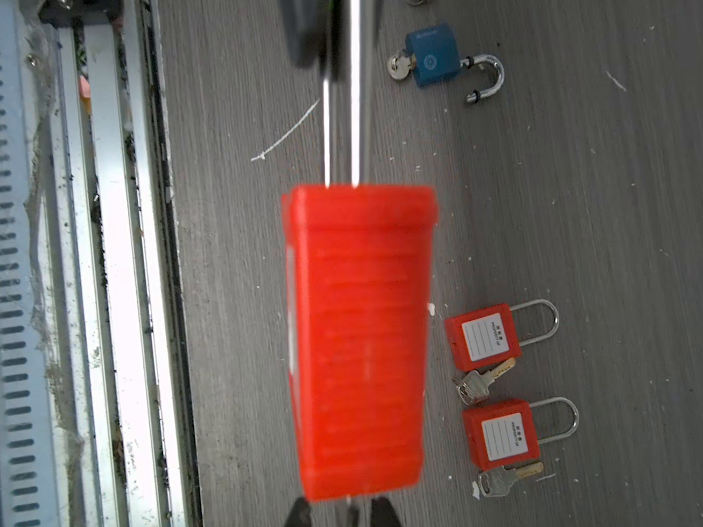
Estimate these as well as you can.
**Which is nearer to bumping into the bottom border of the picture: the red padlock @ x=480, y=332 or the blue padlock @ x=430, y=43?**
the red padlock

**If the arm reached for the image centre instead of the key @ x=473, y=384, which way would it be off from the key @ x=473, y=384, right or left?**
left

